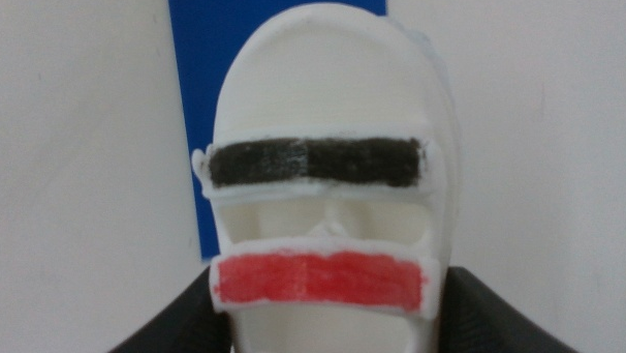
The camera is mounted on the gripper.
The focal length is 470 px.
1. Is pixel column 356, row 167 in front of pixel column 64, row 202, as seen from the camera? Reply YES or NO.
YES
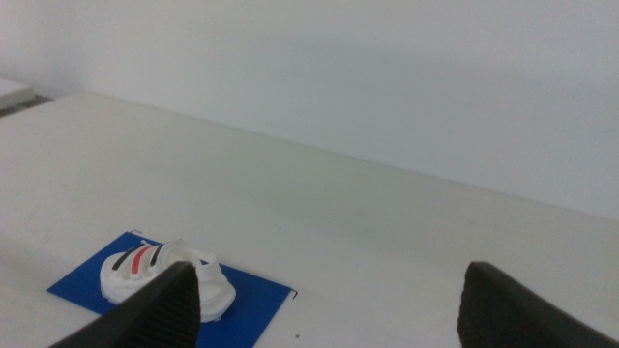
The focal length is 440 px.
2. Is pixel column 605, row 326 in front of pixel column 100, row 227, as seen from the camera? Reply YES or NO.
YES
